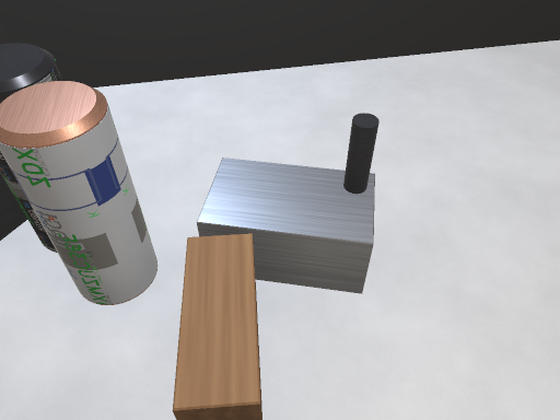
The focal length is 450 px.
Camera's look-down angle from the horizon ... 46°
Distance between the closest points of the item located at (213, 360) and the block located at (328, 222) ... 0.8cm
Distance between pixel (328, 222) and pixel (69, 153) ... 14.6cm
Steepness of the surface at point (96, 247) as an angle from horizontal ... 90°
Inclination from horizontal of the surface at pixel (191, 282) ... 0°
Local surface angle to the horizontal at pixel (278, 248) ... 90°
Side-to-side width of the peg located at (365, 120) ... 1.5cm
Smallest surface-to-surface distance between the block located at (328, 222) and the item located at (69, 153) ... 3.3cm
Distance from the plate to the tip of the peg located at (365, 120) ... 5.1cm
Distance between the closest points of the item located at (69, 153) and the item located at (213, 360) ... 3.2cm
